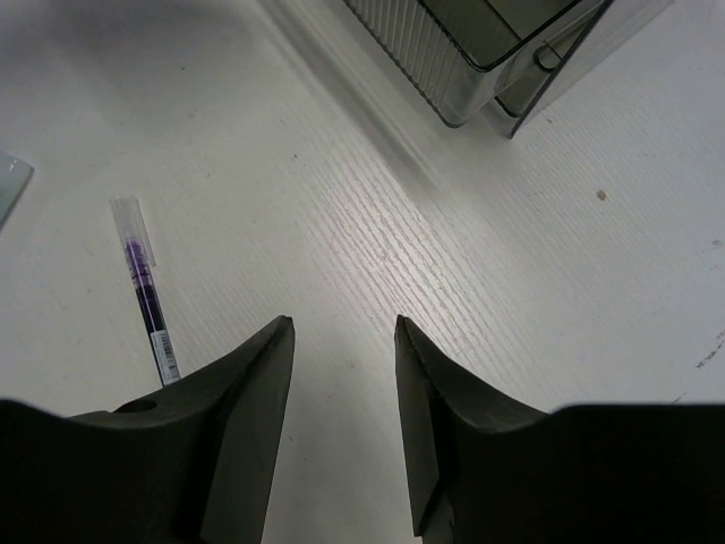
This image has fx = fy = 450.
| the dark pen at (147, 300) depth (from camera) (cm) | 25 |
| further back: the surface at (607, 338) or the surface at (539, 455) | surface at (607, 338) |
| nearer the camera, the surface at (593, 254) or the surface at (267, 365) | surface at (267, 365) |
